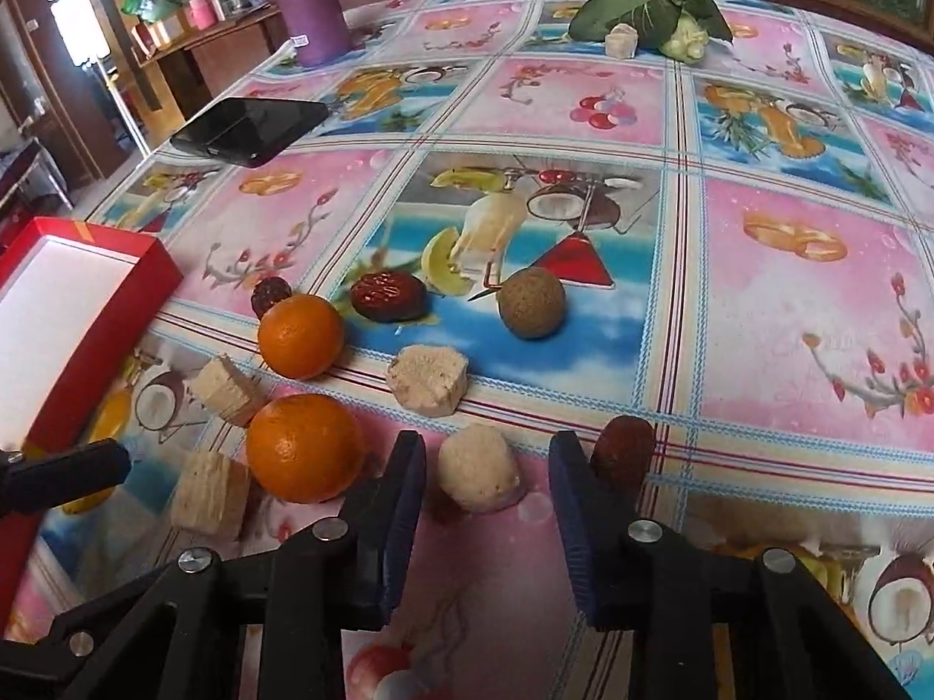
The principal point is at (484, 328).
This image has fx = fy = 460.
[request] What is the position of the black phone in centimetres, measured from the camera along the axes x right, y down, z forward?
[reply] (-19.4, -15.4, 29.8)
